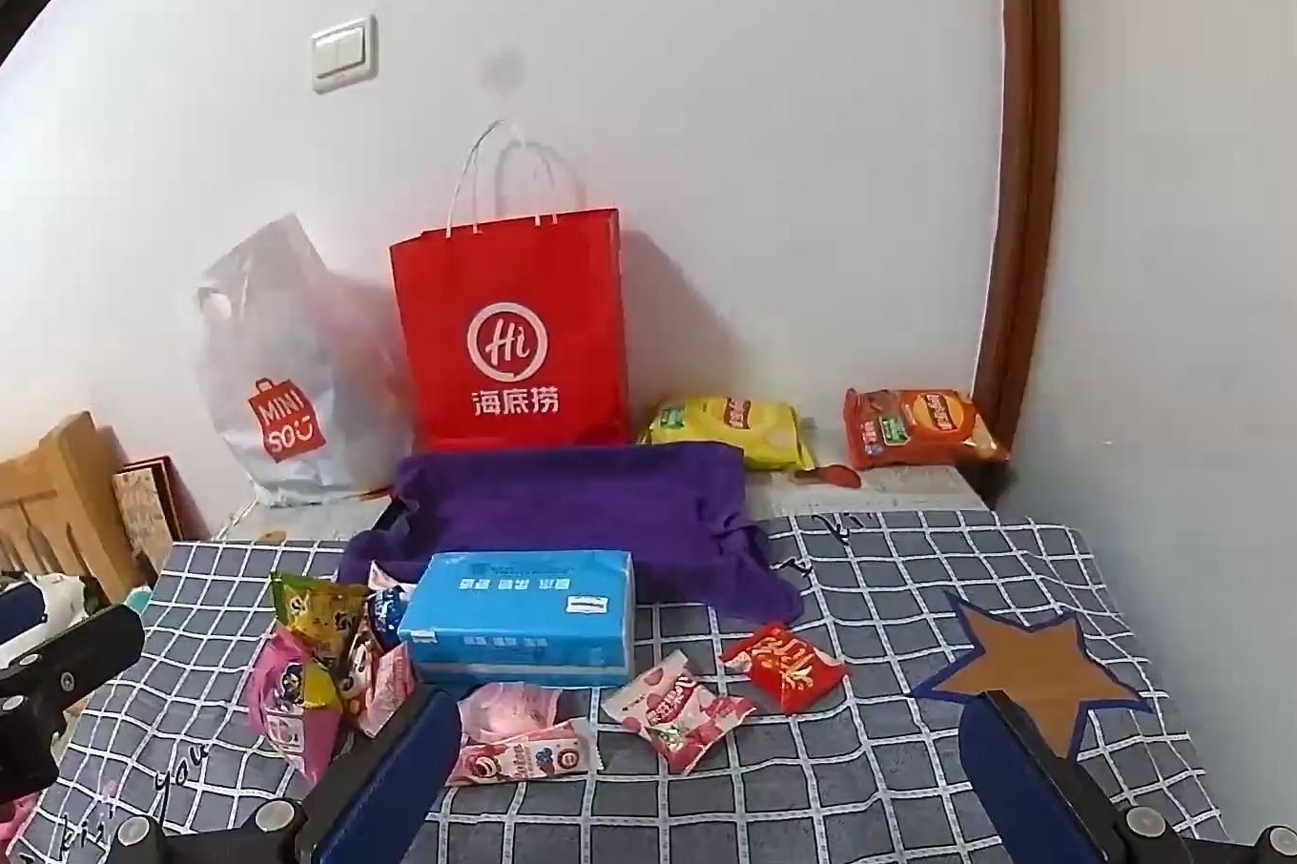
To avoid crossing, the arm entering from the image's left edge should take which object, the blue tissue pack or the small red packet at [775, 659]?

the blue tissue pack

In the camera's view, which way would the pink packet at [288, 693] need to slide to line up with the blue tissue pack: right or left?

right

